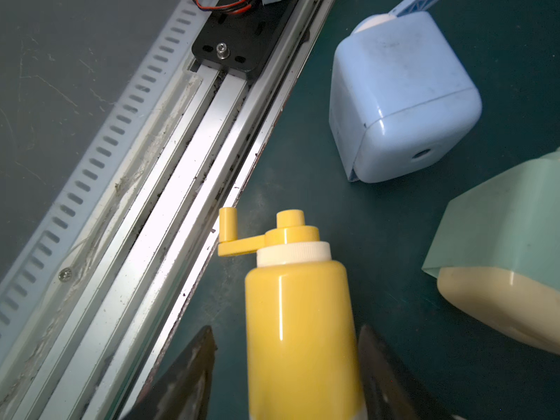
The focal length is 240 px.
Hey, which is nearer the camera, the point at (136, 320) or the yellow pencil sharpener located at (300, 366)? The yellow pencil sharpener located at (300, 366)
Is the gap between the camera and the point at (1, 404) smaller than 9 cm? No
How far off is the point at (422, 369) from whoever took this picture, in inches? 6.0 in
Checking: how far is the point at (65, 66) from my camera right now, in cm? 24.2 cm
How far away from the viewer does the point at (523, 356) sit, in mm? 147 mm
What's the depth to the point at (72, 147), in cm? 21.7 cm
